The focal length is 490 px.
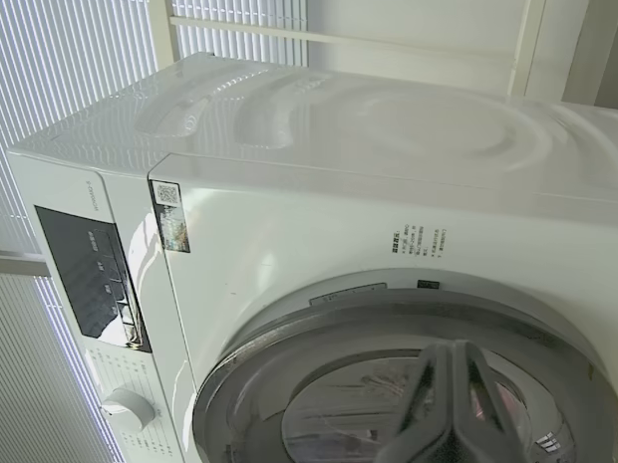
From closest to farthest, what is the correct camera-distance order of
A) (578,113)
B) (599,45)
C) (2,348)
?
(578,113) → (599,45) → (2,348)

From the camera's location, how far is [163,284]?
0.51 m

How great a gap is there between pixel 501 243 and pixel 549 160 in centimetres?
17.1

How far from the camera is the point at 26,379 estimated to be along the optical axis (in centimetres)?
219.6

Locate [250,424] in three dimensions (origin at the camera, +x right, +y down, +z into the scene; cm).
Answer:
(-6.6, 21.0, 53.5)

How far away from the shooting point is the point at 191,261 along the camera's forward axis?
48.5 cm

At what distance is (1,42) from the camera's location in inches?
63.82

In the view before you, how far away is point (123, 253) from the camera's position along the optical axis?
0.50m

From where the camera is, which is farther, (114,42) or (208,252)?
(114,42)

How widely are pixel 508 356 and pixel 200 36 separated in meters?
1.32

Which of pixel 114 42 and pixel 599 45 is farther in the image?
pixel 114 42

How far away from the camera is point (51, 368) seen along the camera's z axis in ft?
7.03

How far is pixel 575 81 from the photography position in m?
1.21

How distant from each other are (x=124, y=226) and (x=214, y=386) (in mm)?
165

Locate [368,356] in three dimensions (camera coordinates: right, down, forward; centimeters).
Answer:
(5.4, 12.0, 46.4)

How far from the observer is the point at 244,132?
0.55 metres

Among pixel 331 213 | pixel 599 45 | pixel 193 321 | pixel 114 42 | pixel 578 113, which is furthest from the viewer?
pixel 114 42

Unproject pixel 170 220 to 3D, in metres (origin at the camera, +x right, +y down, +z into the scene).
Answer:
(-0.115, -0.007, 0.469)

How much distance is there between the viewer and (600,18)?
110.9 cm

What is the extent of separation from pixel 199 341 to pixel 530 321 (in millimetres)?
333

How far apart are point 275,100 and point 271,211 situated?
0.27 metres

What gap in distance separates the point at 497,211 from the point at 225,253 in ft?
0.81

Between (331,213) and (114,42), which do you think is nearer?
(331,213)
